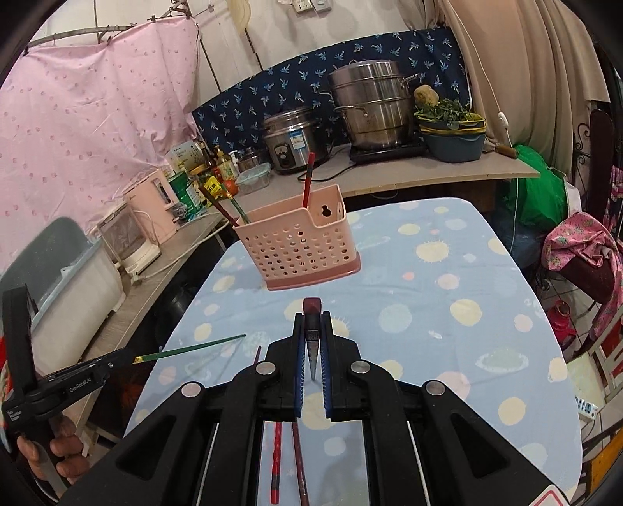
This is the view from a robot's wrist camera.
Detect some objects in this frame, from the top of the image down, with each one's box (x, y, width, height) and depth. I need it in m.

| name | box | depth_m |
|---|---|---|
| stainless steel steamer pot | [328, 60, 91, 89] | 0.633 |
| silver rice cooker | [263, 107, 65, 68] | 0.850 |
| clear plastic container | [236, 163, 34, 32] | 0.891 |
| green can | [167, 172, 38, 48] | 0.859 |
| pink plastic basket | [234, 185, 127, 105] | 0.397 |

